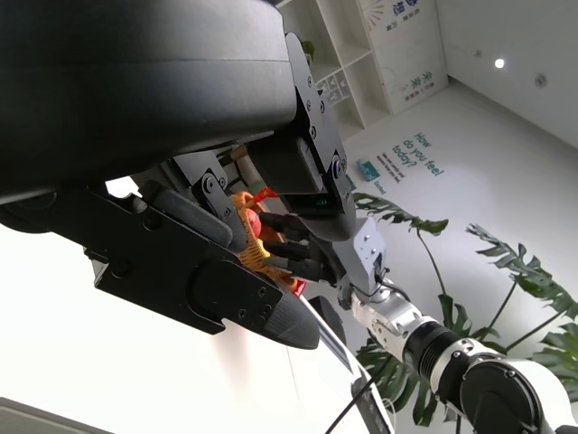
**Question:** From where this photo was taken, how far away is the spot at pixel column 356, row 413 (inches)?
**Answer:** approximately 35.1 inches

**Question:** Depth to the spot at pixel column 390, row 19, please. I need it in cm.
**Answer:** approximately 372.1 centimetres

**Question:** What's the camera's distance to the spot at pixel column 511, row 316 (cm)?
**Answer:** approximately 237.8 centimetres

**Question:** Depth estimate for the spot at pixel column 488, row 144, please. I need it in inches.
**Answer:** approximately 133.3 inches

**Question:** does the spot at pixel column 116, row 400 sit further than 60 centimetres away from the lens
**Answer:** no

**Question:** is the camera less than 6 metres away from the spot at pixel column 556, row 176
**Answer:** yes

